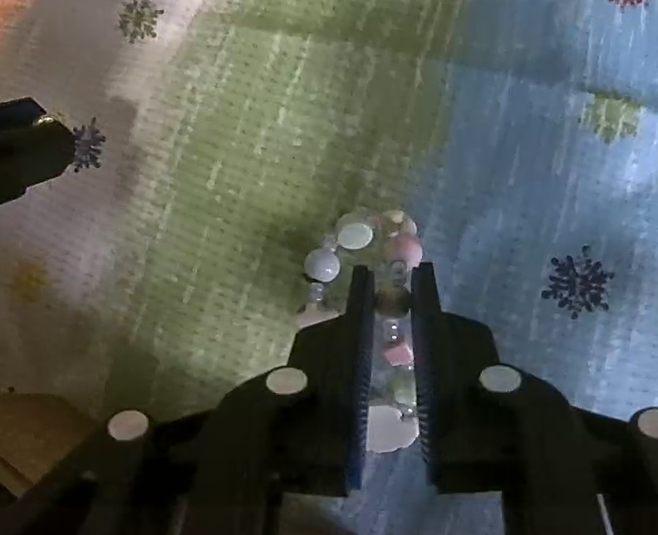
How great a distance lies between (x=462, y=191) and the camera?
157 mm

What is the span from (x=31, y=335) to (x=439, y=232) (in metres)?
0.162

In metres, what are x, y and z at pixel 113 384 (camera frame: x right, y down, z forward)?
(-0.079, 0.046, 0.174)

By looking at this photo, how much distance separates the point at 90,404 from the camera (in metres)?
0.175

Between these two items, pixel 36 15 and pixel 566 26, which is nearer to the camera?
pixel 566 26

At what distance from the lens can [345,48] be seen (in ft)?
0.551

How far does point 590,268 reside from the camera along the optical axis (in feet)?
0.483

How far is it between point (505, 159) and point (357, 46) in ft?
0.215

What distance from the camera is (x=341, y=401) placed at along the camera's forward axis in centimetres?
8.6

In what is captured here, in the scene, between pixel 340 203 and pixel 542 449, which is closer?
pixel 542 449

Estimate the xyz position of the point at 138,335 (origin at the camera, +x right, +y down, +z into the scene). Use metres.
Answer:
(-0.068, 0.026, 0.174)

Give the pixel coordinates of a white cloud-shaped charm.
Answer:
(388,430)

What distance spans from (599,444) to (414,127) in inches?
4.73

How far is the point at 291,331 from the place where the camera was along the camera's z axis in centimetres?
16.4

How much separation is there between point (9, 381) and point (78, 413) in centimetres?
3.8

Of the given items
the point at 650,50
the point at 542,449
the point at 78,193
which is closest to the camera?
the point at 542,449

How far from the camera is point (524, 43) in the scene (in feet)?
0.514

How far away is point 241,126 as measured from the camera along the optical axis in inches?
6.85
